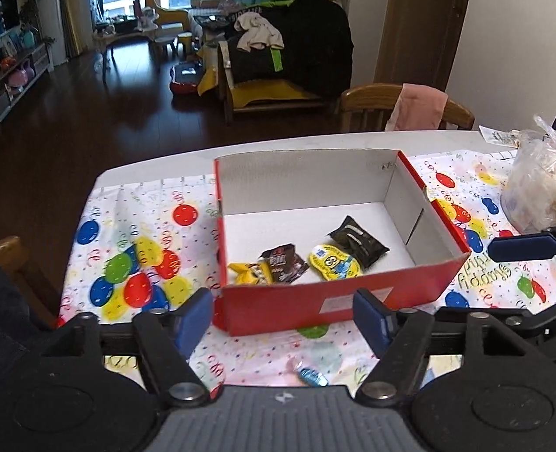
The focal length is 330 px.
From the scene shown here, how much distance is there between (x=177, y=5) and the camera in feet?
12.388

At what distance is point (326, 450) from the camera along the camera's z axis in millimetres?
45

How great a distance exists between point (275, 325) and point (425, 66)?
8.879ft

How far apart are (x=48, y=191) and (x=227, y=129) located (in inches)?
48.32

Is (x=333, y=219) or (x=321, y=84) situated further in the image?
(x=321, y=84)

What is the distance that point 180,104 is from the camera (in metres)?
2.375

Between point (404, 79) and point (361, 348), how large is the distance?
8.350 ft

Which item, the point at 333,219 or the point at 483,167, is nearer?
the point at 333,219

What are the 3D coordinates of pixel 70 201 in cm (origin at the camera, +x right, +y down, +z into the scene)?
(-115.4, -12.6, 156.0)

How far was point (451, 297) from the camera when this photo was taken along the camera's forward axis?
41.2 centimetres

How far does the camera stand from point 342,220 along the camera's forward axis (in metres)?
0.509

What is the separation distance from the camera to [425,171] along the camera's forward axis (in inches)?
24.44

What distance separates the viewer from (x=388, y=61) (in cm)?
215.4

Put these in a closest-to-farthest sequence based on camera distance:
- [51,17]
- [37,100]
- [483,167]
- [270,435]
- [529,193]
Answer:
[270,435] → [529,193] → [483,167] → [37,100] → [51,17]

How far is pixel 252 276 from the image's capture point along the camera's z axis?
0.393 m

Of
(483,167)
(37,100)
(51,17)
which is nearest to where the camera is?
(483,167)

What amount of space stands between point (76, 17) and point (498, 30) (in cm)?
478.8

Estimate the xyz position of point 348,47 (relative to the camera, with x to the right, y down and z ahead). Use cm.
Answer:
(45.5, -115.7, 187.2)

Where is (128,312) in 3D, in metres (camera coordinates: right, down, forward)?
(-0.188, 0.109, 0.373)

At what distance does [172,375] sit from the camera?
2.60 inches

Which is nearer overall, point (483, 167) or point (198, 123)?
point (483, 167)

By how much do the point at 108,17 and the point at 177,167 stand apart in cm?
457.3

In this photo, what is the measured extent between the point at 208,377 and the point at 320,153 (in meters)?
0.329
